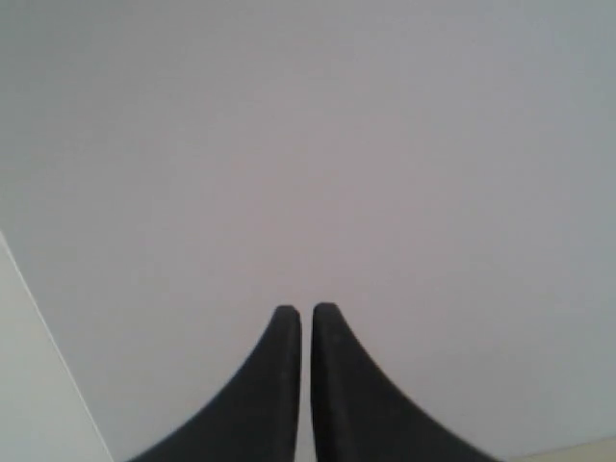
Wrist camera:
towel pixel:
no towel visible
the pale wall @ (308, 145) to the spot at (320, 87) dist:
7.5cm
